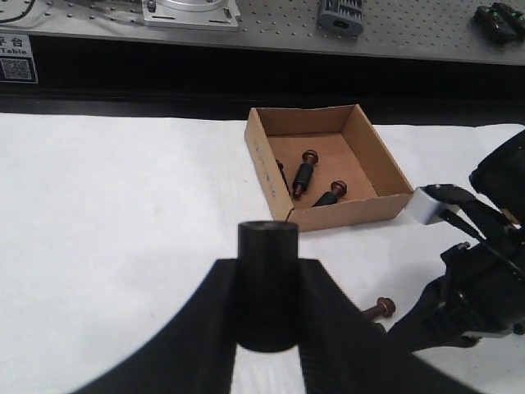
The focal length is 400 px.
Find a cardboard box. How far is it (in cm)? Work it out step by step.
Position in the image: (353, 211)
Endpoints: (256, 173), (392, 154)
Size in the image = √((392 − 256)² + (173 − 154)²) = 137 px
Physical size ≈ 15.8 cm
Distance from the camera = focal length × physical size / size in the image = 400 × 15.8 / 137 = 46.1 cm
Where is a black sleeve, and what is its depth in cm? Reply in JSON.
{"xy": [303, 176], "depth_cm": 46.5}
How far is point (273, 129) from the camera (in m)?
0.506
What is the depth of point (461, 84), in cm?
69.2
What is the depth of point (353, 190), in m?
0.487
